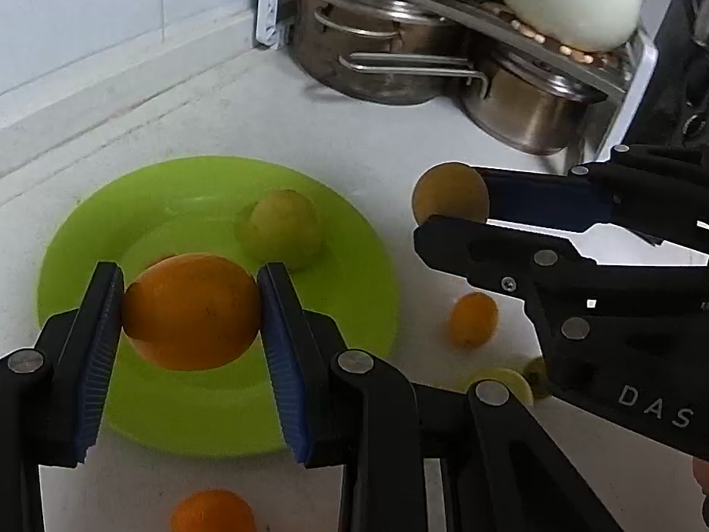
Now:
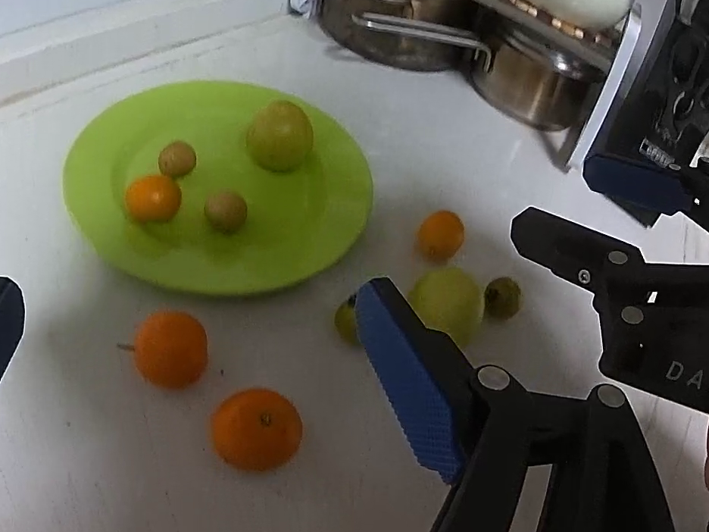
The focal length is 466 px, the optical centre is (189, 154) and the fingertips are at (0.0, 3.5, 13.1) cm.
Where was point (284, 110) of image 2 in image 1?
[286, 202]
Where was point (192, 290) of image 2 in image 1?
[224, 455]
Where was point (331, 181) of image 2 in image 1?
[349, 278]
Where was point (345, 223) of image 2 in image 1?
[374, 332]
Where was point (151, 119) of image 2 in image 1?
[130, 219]
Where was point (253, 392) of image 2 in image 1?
out of view
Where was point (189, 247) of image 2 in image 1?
[206, 392]
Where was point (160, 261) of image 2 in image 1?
[178, 419]
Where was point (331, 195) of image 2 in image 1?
[351, 296]
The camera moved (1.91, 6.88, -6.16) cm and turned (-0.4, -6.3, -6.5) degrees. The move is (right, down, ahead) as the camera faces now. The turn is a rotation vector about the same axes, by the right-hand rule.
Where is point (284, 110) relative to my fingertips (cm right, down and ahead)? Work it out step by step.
In image 1: (286, 202)
Lens distortion: small
Corrected for the turn = (286, 202) rotated by (0.4, 6.3, 6.5) degrees = (335, 214)
Shift in y = 214 - 110 = 104 px
Pixels from centre = 214 - 154 = 60 px
Depth = (focal length × move down - pixels from centre × move ahead) / shift = (466 × 6.88 - 60 × (-6.16)) / 104 = (3206.08 - (-369.6)) / 104 = 3575.68 / 104 = 34.4 cm
Right of the camera = (x - centre x) × depth / focal length = (284 - 189) × 34.4 / 466 = 7.0 cm
Down from the camera = (y - centre y) × depth / focal length = (110 - 154) × 34.4 / 466 = -3.2 cm
Offset = (right, down, depth) - fingertips = (7.0, -3.2, 34.4) - (0.0, 3.5, 13.1) = (7.0, -6.7, 21.3) cm
Would closing now pinch that exact spot? no
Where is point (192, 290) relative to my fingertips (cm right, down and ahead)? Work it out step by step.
In image 1: (224, 455)
Lens distortion: too large to triangulate
Depth ≈ 25.5 cm
Right of the camera ≈ 0.2 cm
Down from the camera ≈ 7.7 cm
Offset = (right, down, depth) - fingertips = (0.2, 7.7, 25.5) - (0.0, 3.5, 13.1) = (0.2, 4.2, 12.4) cm
Would closing now pinch that exact spot? no
